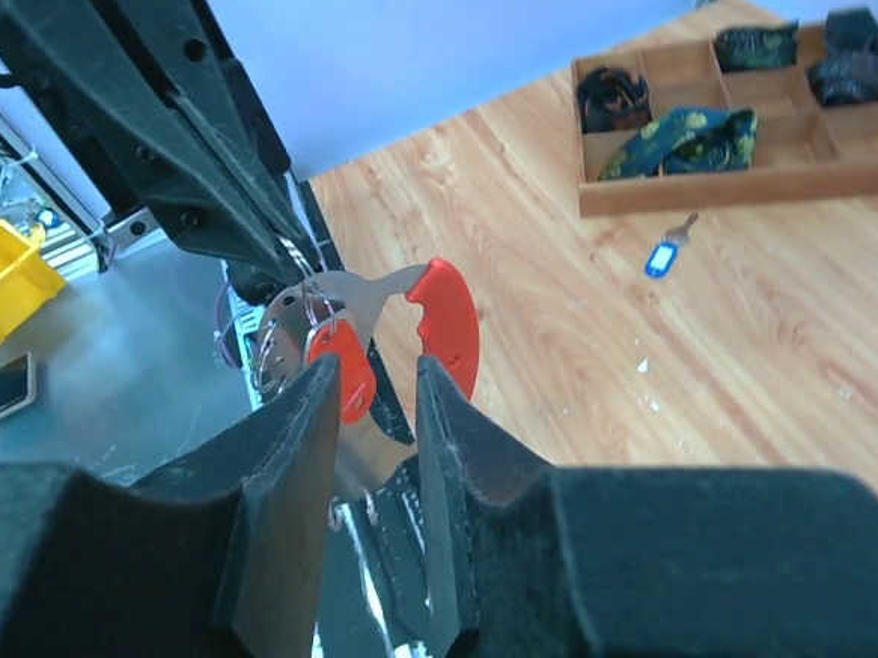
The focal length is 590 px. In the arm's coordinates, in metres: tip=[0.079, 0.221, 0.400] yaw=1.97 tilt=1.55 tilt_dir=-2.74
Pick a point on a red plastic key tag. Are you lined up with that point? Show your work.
Red plastic key tag: at (335, 338)
Going straight down, the gripper lands at: (509, 632)
Error right in the image ≈ -0.022 m
Error up in the image ≈ 0.031 m
Image right, in the arm's axes = (cos(yaw), sin(yaw)) = (cos(1.97), sin(1.97)) = (-0.389, 0.921)
Image up, in the arm's axes = (-sin(yaw), cos(yaw)) = (-0.921, -0.389)
Move = error right × image right + error up × image up = -0.022 × (-0.389, 0.921) + 0.031 × (-0.921, -0.389) = (-0.020, -0.032) m
Goal = tip + move = (0.079, 0.221) + (-0.020, -0.032) = (0.059, 0.189) m
Distance to move = √((-0.020)² + (-0.032)²) = 0.038 m
Lined up (within 0.02 m)? 0.038 ≥ 0.02, so no
